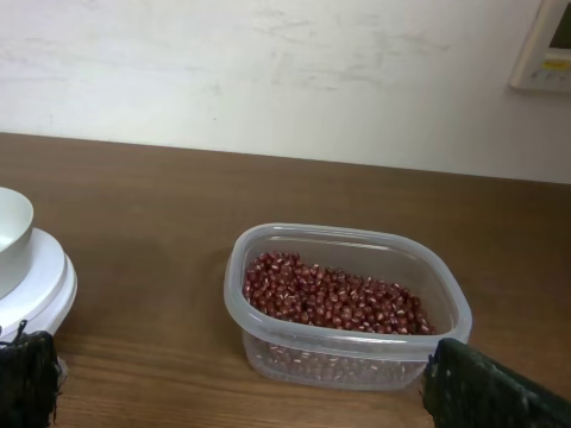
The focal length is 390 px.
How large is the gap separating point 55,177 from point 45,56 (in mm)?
197

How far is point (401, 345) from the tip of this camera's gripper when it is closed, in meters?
0.16

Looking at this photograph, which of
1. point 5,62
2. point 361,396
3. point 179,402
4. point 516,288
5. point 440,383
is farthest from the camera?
point 5,62

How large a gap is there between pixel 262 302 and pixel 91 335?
141 millimetres

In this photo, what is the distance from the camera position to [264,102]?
0.59 meters

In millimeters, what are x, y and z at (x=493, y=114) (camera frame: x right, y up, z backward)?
(310, 149, -609)

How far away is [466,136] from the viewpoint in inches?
24.63

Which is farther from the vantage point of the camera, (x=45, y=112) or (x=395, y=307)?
(x=45, y=112)

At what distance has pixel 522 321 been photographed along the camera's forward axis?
376 millimetres

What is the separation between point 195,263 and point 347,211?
0.22m

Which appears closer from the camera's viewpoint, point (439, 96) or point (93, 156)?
point (93, 156)

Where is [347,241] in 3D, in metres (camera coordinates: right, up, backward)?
(0.051, -0.023, -0.325)

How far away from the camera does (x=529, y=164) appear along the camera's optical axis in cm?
65.4

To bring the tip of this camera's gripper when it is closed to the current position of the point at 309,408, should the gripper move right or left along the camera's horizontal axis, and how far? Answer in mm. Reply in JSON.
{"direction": "right", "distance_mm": 26}

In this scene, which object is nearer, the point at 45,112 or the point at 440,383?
the point at 440,383

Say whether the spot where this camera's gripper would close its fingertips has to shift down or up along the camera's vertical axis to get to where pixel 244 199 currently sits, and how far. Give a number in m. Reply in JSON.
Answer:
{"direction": "up", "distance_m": 0.054}

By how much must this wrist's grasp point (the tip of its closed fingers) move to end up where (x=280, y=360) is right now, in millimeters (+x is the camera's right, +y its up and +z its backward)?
(6, -64, -167)

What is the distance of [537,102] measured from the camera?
601 mm

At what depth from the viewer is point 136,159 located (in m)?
0.56

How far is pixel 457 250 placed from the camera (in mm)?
465

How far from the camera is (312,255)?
32.5 cm

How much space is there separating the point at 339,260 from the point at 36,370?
0.877 feet

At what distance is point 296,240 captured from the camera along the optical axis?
319 millimetres

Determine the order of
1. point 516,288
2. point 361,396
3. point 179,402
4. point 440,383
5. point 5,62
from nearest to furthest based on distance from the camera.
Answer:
point 440,383
point 179,402
point 361,396
point 516,288
point 5,62

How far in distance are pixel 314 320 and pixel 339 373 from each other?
0.128ft

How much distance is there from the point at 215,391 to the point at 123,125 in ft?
1.55

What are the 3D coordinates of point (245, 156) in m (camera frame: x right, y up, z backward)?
(-0.065, 0.093, -0.619)
